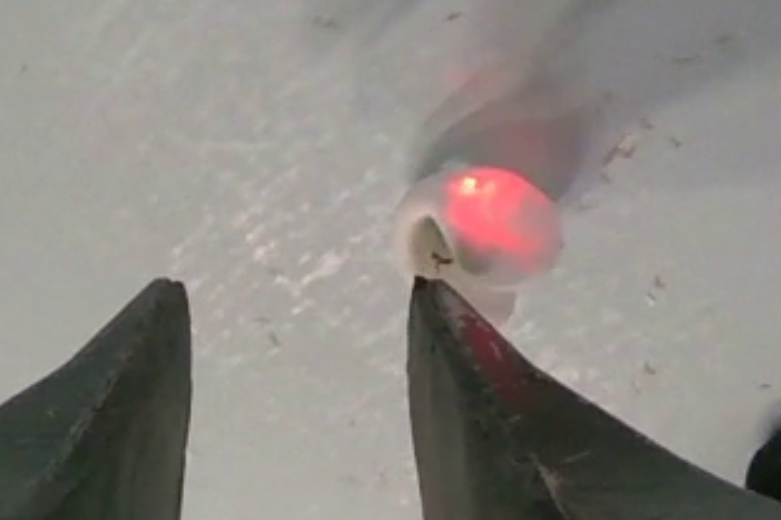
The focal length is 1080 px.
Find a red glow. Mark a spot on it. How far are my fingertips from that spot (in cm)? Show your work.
Where the fingertips would meet: at (298, 297), depth ≈ 14.9 cm
Red glow: at (495, 207), depth ≈ 15.6 cm
Forward = object depth − fingertip depth = 15.6 − 14.9 = 0.7 cm
Right of the fingertips ≈ 2.8 cm
Down from the fingertips ≈ -1.2 cm
Distance = √(forward² + right² + down²) = √(0.7² + 2.8² + (-1.2)²) = 3.1 cm
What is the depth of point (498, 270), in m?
0.163
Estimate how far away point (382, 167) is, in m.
0.162
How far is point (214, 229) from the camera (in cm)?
18.2
